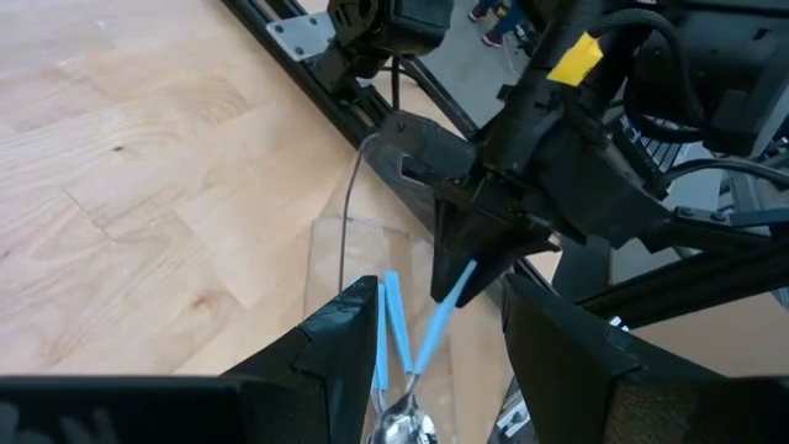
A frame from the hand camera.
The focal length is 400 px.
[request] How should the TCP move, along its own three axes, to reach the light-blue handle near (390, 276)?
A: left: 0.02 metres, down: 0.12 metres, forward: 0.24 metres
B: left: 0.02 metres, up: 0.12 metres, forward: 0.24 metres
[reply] A: left: 0.02 metres, down: 0.12 metres, forward: 0.24 metres
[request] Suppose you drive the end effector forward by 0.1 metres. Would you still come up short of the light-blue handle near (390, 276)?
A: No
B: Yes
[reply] B: Yes
